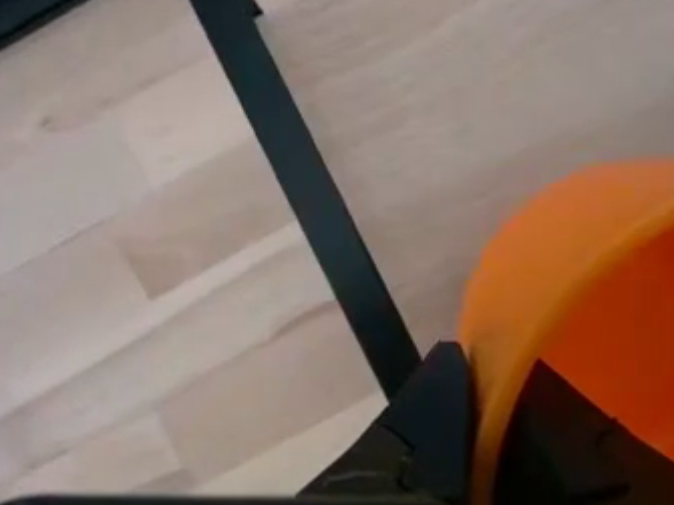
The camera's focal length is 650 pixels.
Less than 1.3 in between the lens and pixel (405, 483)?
No.
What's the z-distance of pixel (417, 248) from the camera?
Around 170 mm.
